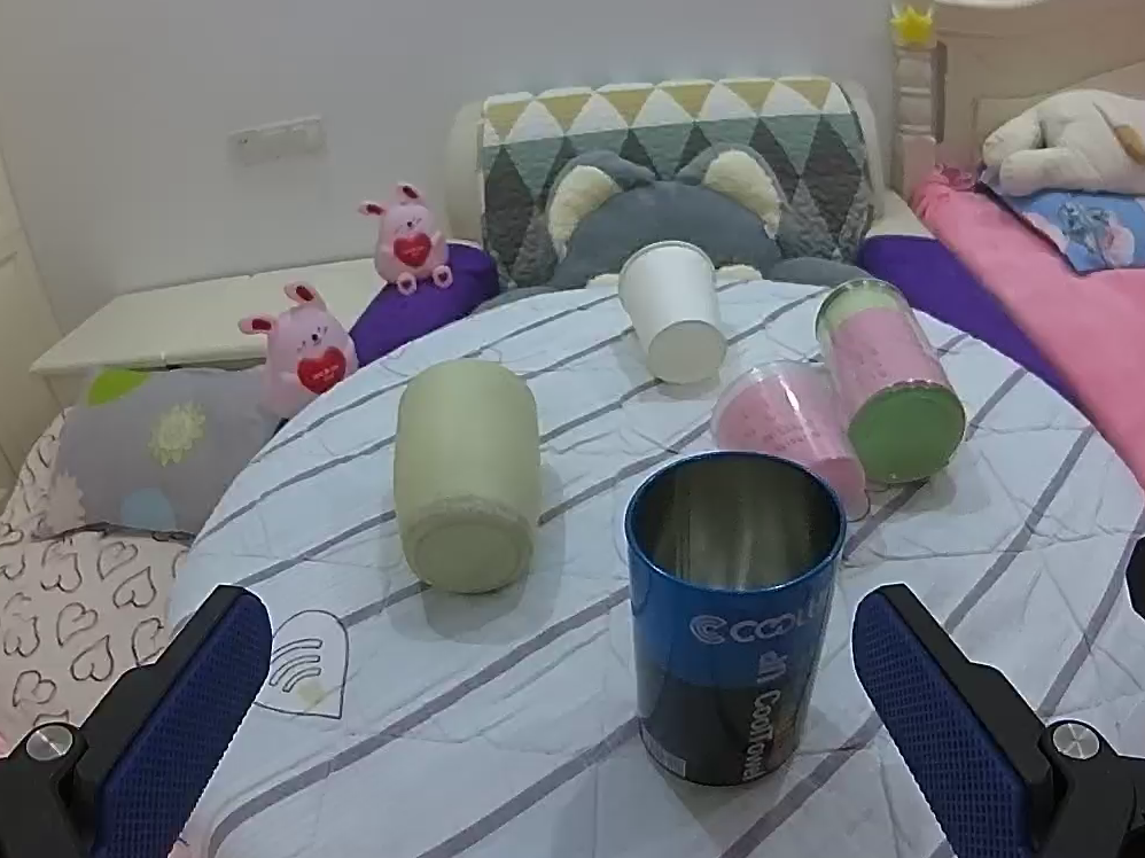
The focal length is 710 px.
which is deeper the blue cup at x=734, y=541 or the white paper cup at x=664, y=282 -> The white paper cup is deeper.
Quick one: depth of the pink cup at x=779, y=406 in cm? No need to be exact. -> Looks like 33 centimetres.
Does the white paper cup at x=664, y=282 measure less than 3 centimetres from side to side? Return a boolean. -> false
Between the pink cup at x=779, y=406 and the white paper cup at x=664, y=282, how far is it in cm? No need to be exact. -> My estimate is 16 centimetres.
